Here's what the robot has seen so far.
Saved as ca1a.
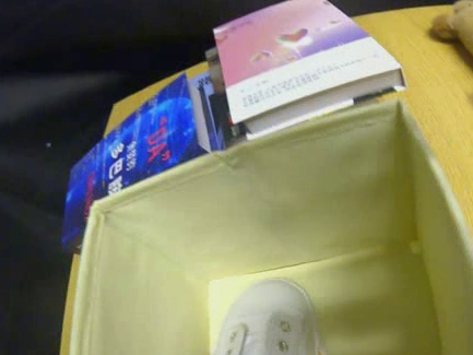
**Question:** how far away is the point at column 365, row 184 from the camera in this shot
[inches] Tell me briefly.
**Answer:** Somewhere near 8.0 inches.

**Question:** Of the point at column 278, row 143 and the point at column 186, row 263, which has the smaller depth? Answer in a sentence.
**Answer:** The point at column 278, row 143 is closer.

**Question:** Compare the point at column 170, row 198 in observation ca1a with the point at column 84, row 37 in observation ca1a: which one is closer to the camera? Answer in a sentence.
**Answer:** I'd say the point at column 170, row 198 in observation ca1a.

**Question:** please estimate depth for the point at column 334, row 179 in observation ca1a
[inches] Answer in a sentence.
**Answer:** I'd say 7.9 inches.

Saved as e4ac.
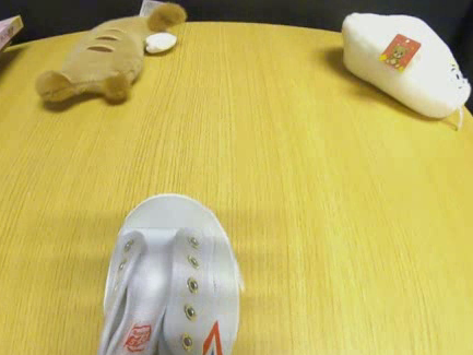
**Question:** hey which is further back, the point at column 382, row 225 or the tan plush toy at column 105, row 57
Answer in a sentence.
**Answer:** The tan plush toy at column 105, row 57 lies farther out.

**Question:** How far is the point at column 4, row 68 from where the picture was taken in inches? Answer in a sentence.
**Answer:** The camera is 20.9 inches from the point at column 4, row 68.

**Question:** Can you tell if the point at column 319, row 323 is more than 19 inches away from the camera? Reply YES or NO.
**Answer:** NO

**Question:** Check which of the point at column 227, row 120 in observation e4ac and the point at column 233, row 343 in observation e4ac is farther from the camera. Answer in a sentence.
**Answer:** The point at column 227, row 120 in observation e4ac is more distant.

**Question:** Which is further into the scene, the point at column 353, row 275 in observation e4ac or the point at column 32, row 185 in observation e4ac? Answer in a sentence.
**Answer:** The point at column 32, row 185 in observation e4ac is deeper.

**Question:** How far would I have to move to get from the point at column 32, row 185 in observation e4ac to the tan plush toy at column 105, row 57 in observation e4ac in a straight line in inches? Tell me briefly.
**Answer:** Just about 7.6 inches.

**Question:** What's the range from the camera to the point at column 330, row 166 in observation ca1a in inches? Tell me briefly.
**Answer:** Close to 7.5 inches.

